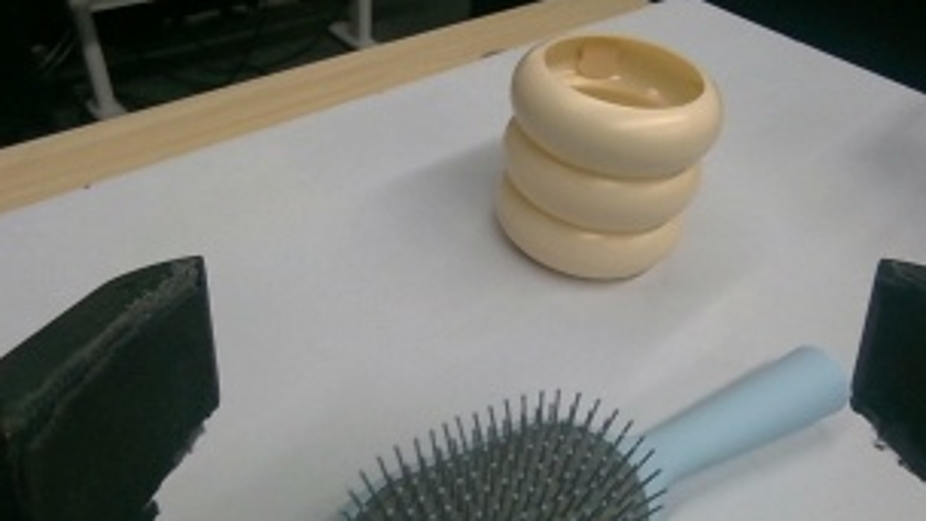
Suppose the handle gets nudged to the right in the picture; would it end up more centred?

No

If the goal is to get the handle farther from the photo's vertical midline, should I tap its right or left side?

Left

A caption banner slides in from one edge of the photo. From which edge, bottom or top, must it come to cover the handle before the hairbrush?

Top

